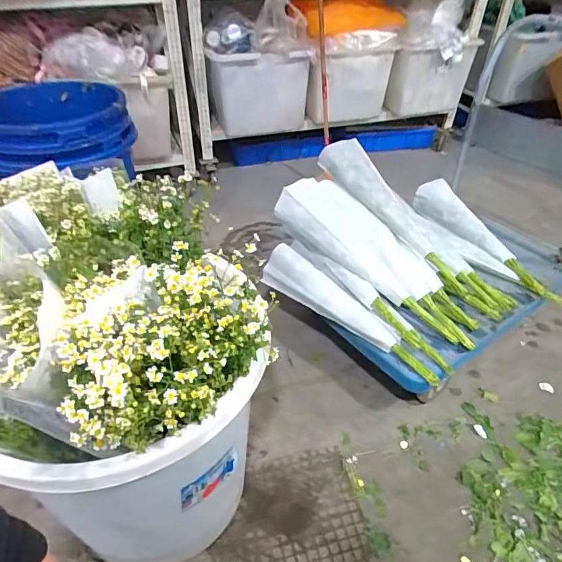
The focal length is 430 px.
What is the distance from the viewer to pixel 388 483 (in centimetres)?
112.8

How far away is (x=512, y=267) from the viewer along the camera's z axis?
1.459 m

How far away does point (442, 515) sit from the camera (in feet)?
3.507

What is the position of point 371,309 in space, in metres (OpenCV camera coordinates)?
(0.265, 0.083, 1.265)

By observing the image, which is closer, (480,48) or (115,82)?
(115,82)

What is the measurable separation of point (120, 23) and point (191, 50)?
12.20 inches

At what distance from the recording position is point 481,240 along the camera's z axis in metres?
1.528

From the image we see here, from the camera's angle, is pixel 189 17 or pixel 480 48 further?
pixel 480 48

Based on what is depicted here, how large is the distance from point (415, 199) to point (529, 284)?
1.749 feet

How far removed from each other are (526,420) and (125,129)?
1.549 meters

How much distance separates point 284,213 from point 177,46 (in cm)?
105.7

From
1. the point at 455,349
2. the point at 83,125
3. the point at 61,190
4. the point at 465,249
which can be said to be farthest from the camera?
the point at 465,249

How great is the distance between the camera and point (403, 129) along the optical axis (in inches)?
107.15

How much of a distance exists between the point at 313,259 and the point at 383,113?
153.7 cm

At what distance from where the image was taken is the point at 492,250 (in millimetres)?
1498

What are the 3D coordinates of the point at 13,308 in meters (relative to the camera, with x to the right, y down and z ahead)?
(-0.328, 0.034, 0.538)

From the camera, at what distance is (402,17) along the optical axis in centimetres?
230.1

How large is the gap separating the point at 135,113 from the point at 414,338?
1.667m

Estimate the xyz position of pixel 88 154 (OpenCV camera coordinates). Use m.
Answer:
(-0.599, -0.393, 1.368)

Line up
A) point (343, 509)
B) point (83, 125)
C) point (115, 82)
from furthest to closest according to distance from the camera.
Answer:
1. point (115, 82)
2. point (83, 125)
3. point (343, 509)

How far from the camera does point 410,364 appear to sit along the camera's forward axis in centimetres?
115.7

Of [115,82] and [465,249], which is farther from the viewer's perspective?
[115,82]

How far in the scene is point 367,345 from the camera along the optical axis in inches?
47.03
